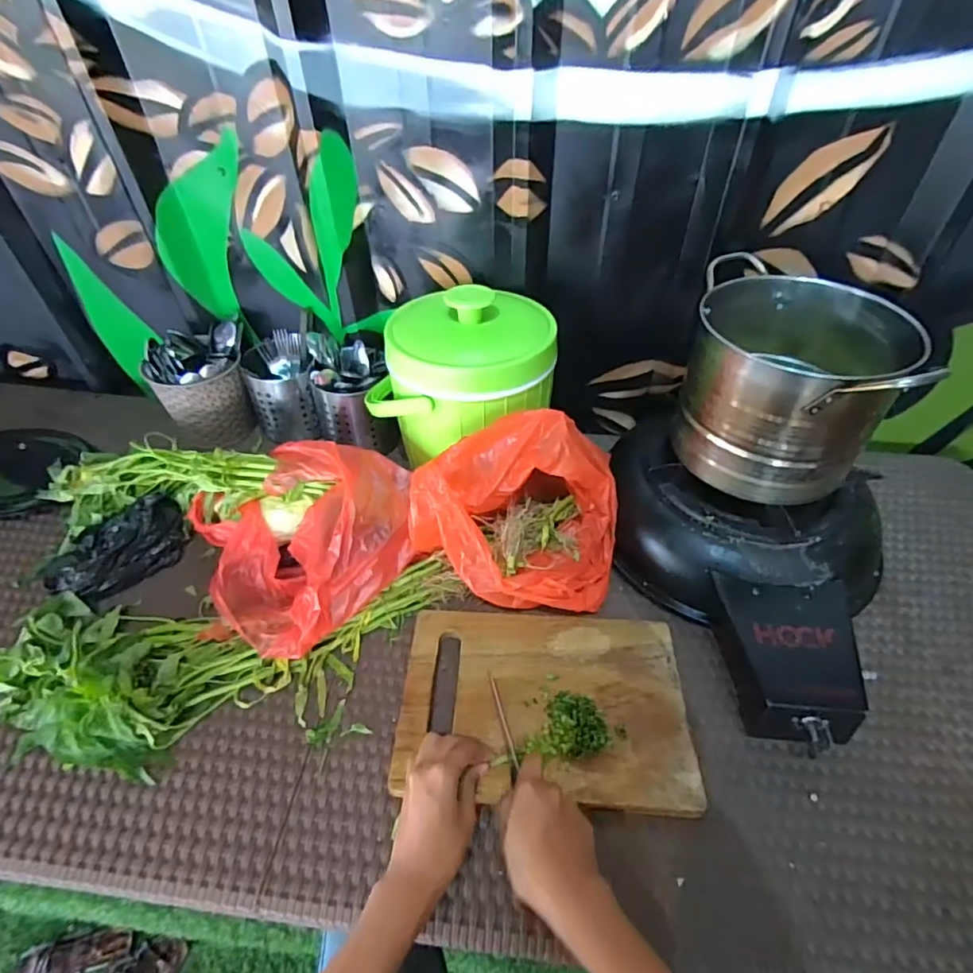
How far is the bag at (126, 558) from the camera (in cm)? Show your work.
Edge pixels: (46, 590), (184, 514)
True size ≈ 20.4 cm
Size in pixels = sqrt((184 - 46)^2 + (590 - 514)^2) = 158 px
Focal length ≈ 550 px
Distance from the camera = focal length * true size / size in pixels = 550 * 20.4 / 158 = 71.0 cm
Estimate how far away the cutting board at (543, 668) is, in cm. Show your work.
Edge pixels: (390, 756), (703, 780)
True size ≈ 33.2 cm
Size in pixels = sqrt((703 - 390)^2 + (780 - 756)^2) = 314 px
Distance from the camera = focal length * true size / size in pixels = 550 * 33.2 / 314 = 58.2 cm
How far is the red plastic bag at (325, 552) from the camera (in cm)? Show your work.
Edge pixels: (189, 520), (408, 520)
True size ≈ 27.2 cm
Size in pixels = 408 - 189 = 219 px
Distance from the camera = focal length * true size / size in pixels = 550 * 27.2 / 219 = 68.3 cm
